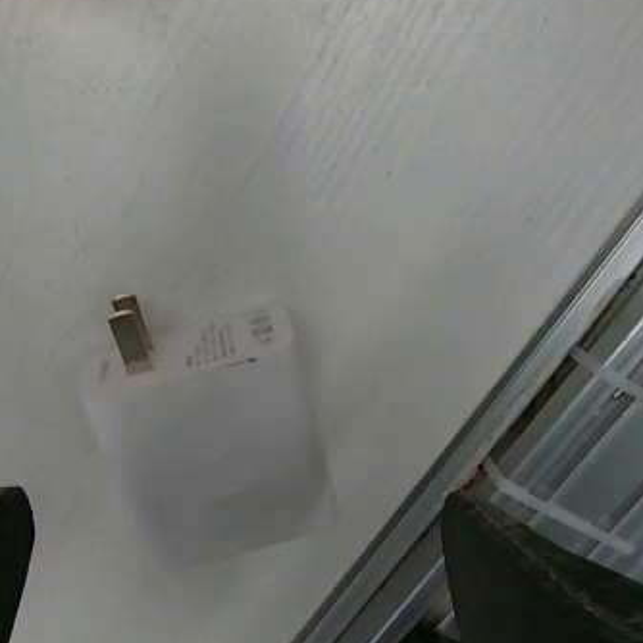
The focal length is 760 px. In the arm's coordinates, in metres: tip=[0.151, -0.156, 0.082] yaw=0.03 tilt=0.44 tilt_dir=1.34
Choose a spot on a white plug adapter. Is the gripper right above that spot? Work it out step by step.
White plug adapter: at (210, 426)
Spot straight below the gripper: (220, 423)
Offset right in the picture ≈ -0.003 m
Offset up in the picture ≈ -0.001 m
Picture right, in the arm's axes = (cos(yaw), sin(yaw)) = (cos(0.03), sin(0.03)) = (1.000, 0.030)
Picture up, in the arm's axes = (-sin(yaw), cos(yaw)) = (-0.030, 1.000)
Move = offset right × picture right + offset up × picture up = -0.003 × (1.000, 0.030) + (-0.001) × (-0.030, 1.000) = (-0.003, -0.001) m
Target = tip + move = (0.151, -0.156) + (-0.003, -0.001) = (0.148, -0.157) m
Length of the move = √((-0.003)² + (-0.001)²) = 0.003 m
Lined up (within 0.02 m)? 0.003 < 0.02, so yes
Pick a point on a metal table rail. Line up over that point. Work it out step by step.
Metal table rail: at (634, 464)
Spot straight below the gripper: (220, 423)
Offset right in the picture ≈ 0.137 m
Offset up in the picture ≈ -0.040 m
Picture right, in the arm's axes = (cos(yaw), sin(yaw)) = (cos(0.03), sin(0.03)) = (1.000, 0.030)
Picture up, in the arm's axes = (-sin(yaw), cos(yaw)) = (-0.030, 1.000)
Move = offset right × picture right + offset up × picture up = 0.137 × (1.000, 0.030) + (-0.040) × (-0.030, 1.000) = (0.138, -0.036) m
Target = tip + move = (0.151, -0.156) + (0.138, -0.036) = (0.289, -0.192) m
Length of the move = √(0.138² + (-0.036)²) = 0.143 m
Lined up already (within 0.02 m)? 0.143 ≥ 0.02, so no
